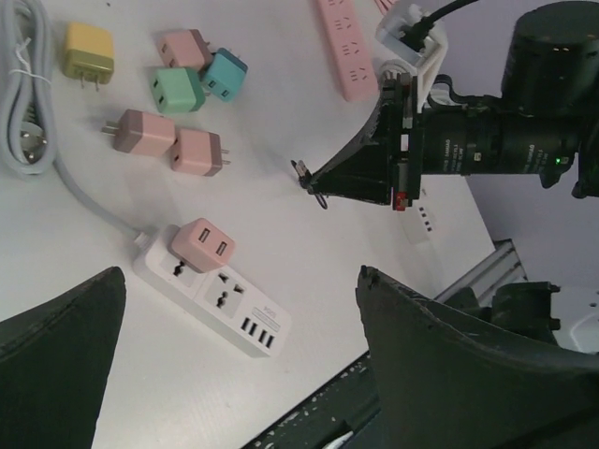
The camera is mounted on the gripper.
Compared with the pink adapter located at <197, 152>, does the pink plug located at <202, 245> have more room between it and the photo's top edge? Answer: yes
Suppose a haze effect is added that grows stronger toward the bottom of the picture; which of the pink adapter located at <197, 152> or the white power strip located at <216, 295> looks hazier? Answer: the white power strip
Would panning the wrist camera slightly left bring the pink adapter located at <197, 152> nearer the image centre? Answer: yes
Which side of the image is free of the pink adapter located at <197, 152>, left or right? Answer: right
